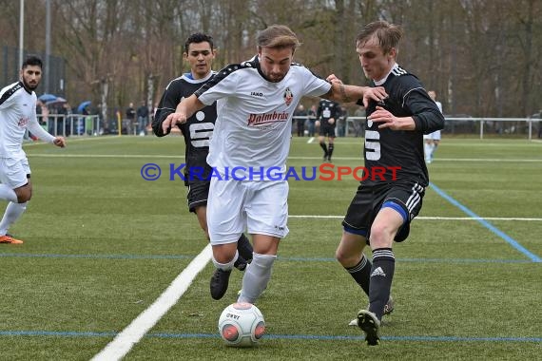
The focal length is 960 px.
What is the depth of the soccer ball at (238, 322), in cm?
585.9
